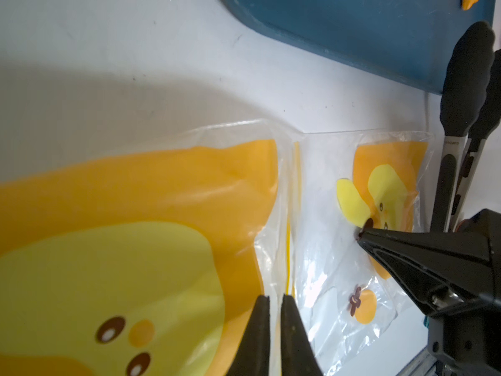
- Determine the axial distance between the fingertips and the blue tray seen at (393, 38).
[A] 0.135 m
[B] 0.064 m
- [A] 0.135 m
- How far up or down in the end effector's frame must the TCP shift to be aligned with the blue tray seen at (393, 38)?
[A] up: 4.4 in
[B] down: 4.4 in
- [A] up: 4.4 in
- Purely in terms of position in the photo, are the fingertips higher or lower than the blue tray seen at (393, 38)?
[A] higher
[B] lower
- [B] lower
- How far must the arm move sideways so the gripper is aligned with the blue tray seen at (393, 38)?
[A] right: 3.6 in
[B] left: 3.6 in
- [A] right: 3.6 in
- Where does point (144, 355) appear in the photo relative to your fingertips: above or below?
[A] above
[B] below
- [B] below
